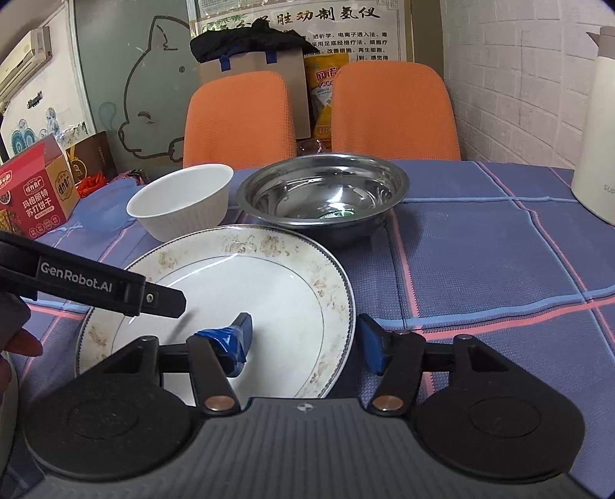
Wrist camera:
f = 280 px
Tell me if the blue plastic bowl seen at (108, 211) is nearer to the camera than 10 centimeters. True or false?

False

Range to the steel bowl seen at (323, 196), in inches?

Looks like 10.9 inches.

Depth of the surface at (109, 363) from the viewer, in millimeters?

64 millimeters from the camera.

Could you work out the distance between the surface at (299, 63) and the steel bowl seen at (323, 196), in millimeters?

Looks like 885 millimeters.

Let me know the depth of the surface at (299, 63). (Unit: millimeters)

The depth is 894 millimeters.

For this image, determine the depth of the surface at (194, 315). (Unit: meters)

The depth is 0.182 meters.

